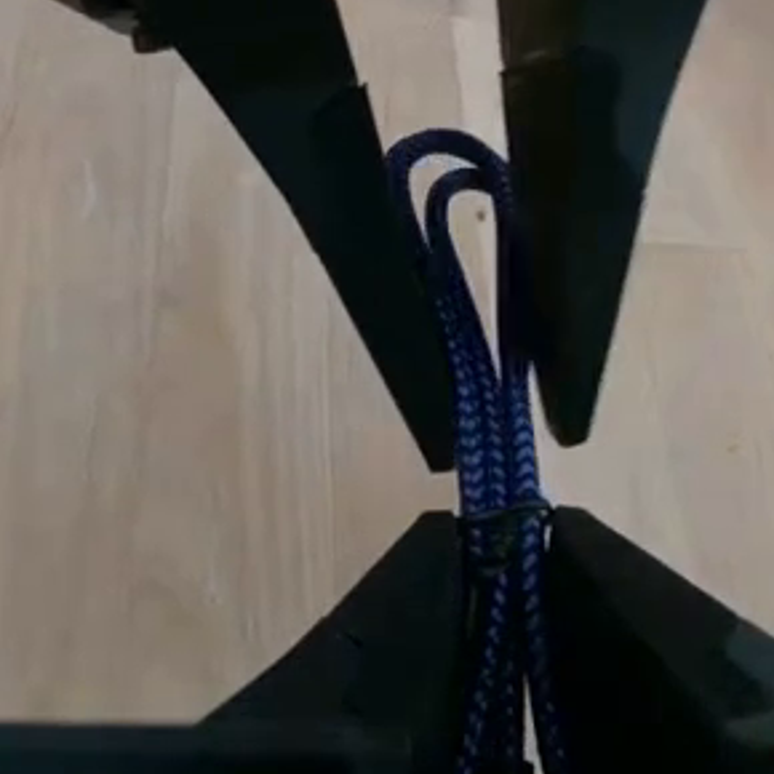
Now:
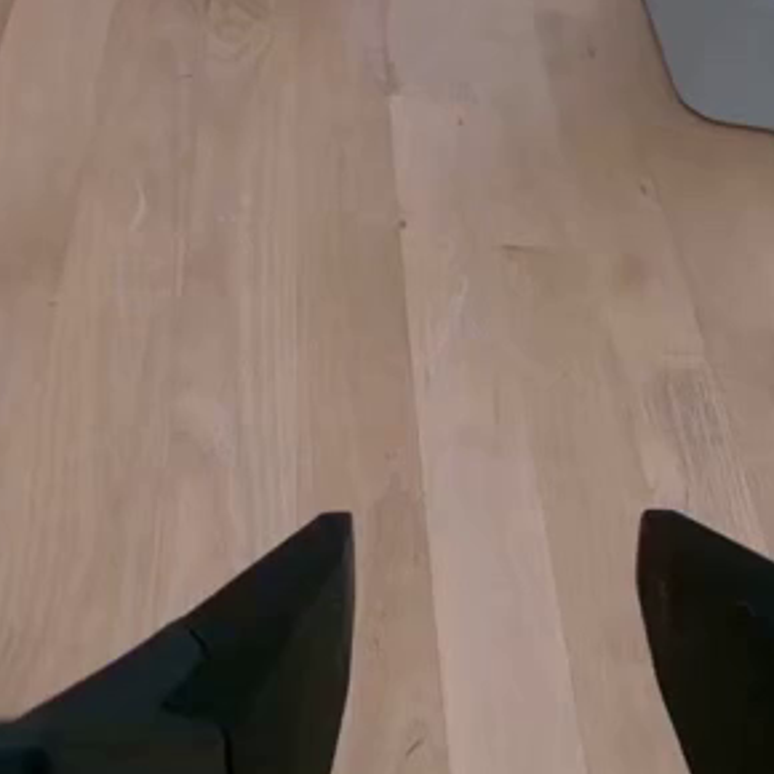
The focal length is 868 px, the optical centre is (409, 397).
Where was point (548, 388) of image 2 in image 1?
[709, 472]
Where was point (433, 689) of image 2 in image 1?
out of view
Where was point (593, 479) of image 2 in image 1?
out of view
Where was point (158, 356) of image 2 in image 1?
[112, 447]
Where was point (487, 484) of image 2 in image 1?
hidden
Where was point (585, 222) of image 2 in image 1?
[740, 204]
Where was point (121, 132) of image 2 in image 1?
[62, 80]
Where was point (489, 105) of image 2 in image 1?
hidden
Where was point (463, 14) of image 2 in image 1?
out of view
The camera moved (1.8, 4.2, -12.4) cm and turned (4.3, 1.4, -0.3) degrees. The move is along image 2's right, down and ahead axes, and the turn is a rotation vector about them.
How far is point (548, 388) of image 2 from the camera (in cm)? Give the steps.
Same point in image 1: (709, 472)
Lens distortion: small
Without the rotation = (709, 472) rotated by (-4.3, -1.4, 0.3) degrees = (688, 539)
Parallax in y = 539 − 388 = 151 px
Pixels from centre = 539 − 397 = 142 px
Depth = (focal length × move down − pixels from centre × move ahead) / parallax = (868 × 4.2 − 142 × (-12.4)) / 151 = (3645.6 − (-1760.8)) / 151 = 5406.4 / 151 = 35.8 cm
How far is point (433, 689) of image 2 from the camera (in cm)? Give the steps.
Same point in image 1: out of view, so can't triangulate
Estimated depth ≈ 28.2 cm
